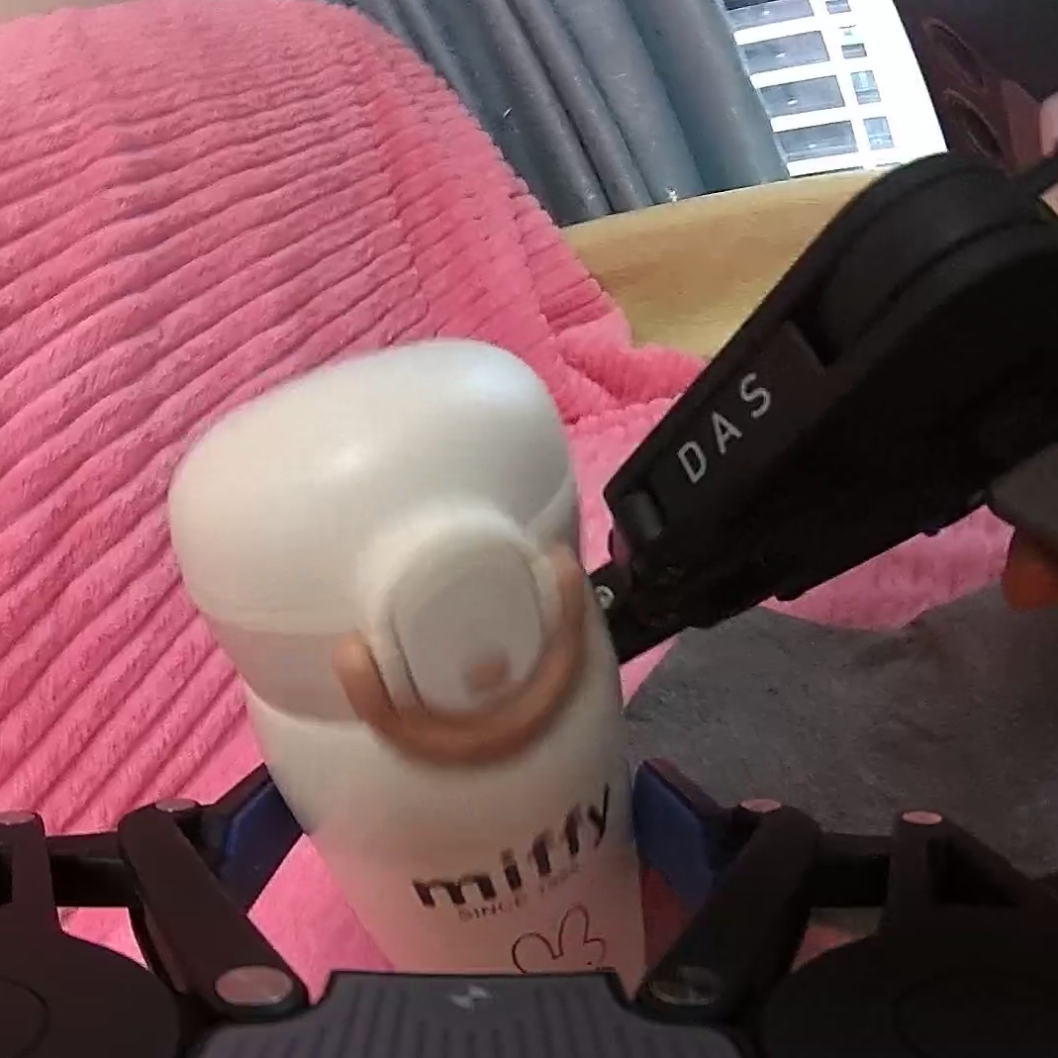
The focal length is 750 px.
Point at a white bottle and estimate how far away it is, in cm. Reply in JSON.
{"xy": [376, 526], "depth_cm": 8.8}
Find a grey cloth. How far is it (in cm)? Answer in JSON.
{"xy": [976, 713], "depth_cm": 17.9}
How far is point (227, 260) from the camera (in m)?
0.312
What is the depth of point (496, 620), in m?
0.094
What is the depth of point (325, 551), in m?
0.087
